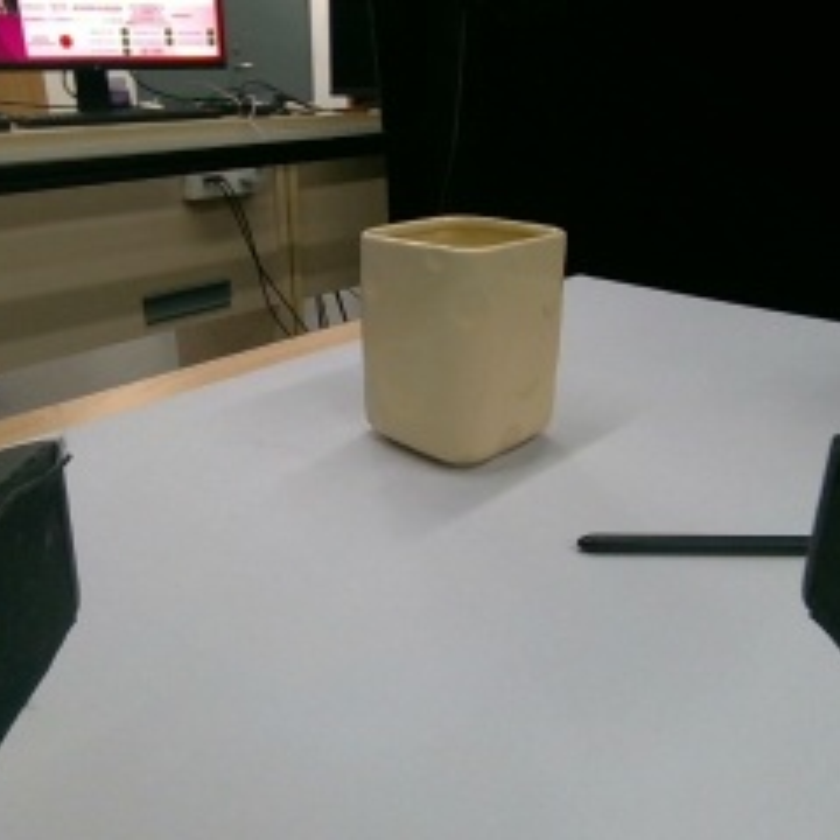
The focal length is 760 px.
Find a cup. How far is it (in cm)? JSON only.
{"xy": [463, 271], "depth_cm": 33.3}
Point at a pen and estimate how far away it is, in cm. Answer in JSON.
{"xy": [596, 544], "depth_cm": 30.7}
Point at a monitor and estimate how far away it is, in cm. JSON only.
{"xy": [92, 40], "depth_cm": 169.2}
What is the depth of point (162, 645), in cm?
26.2
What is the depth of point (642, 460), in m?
0.38
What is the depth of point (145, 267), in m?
1.57
